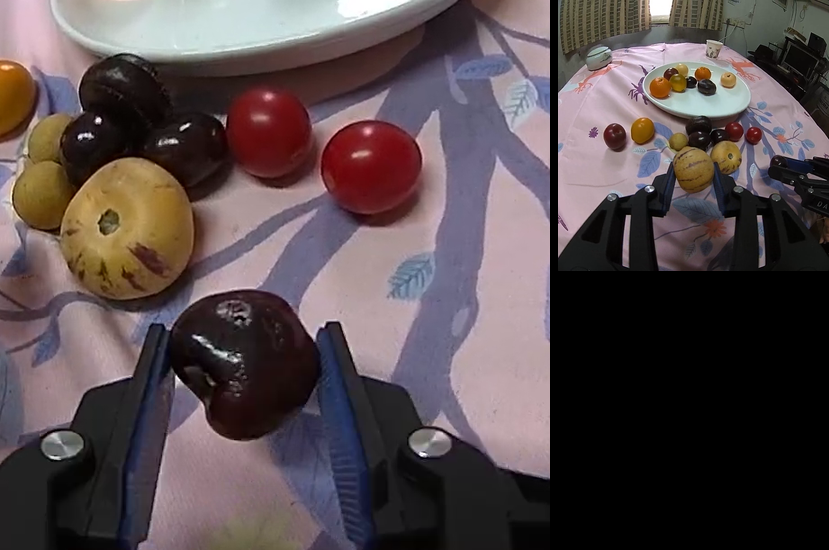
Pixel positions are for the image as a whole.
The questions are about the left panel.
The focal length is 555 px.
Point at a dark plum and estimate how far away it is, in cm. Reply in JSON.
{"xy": [243, 364], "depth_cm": 10.5}
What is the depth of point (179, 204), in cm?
17.5
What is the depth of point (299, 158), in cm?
18.9
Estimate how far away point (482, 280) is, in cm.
15.5
